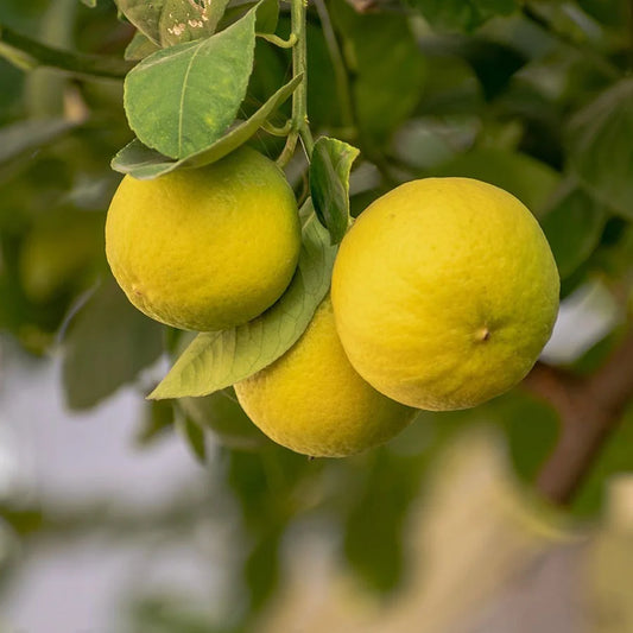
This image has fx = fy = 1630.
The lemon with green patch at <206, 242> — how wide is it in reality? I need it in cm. 5.8
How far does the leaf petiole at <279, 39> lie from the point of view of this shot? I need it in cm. 51.3
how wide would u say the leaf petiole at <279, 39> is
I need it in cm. 0.3
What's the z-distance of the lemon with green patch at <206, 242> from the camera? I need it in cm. 49.2
